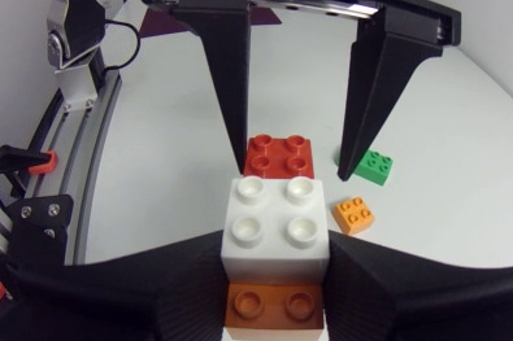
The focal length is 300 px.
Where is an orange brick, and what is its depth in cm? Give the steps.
Location: (355, 214)
Endpoints: (344, 198), (361, 232)
Apparent size = sqrt((361 - 344)^2 + (232 - 198)^2) = 38 px
Real size ≈ 3.9 cm
Distance = focal length * real size / apparent size = 300 * 3.9 / 38 = 30.8 cm
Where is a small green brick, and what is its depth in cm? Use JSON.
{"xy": [375, 166], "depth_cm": 34.0}
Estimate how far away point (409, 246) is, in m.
0.287
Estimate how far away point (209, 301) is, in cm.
7.1
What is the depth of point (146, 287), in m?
0.043
